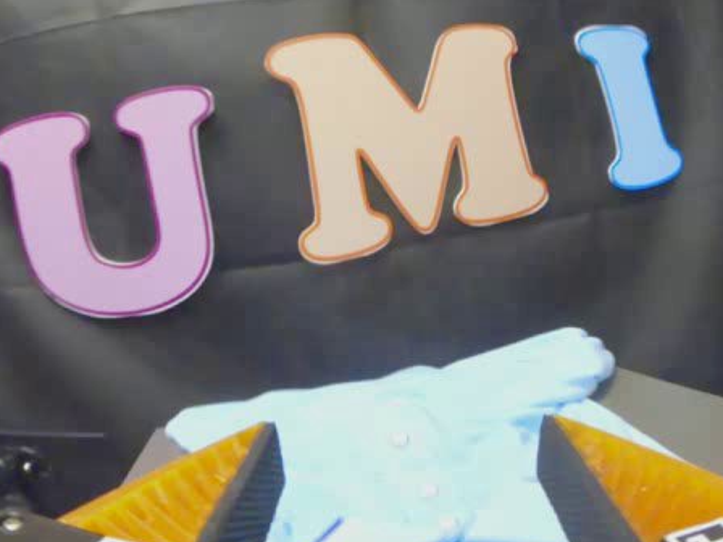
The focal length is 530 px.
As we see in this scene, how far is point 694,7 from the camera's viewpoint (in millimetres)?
706

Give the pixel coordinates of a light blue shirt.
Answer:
(417, 510)

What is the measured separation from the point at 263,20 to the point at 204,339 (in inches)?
18.24

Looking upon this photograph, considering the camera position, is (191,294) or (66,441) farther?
(191,294)

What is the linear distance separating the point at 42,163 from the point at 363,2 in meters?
0.486

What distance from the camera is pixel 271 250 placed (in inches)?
24.61

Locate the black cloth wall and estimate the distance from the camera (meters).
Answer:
(370, 316), 0.650 meters

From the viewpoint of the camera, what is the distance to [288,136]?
61.1 cm

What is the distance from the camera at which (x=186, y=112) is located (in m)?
0.588

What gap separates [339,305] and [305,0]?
0.450 meters

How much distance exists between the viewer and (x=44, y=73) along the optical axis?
1.831ft

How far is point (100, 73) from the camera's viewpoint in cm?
57.0

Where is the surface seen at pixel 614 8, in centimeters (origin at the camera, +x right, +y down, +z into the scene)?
(40.0, -47.4, 67.5)

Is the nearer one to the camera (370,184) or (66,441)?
(66,441)

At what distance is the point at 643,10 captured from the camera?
0.686 m

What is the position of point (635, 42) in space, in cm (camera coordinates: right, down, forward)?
(43.1, -40.8, 68.2)

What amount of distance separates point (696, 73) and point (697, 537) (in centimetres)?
93.1

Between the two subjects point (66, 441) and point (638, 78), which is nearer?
point (66, 441)

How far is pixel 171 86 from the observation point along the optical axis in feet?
1.916
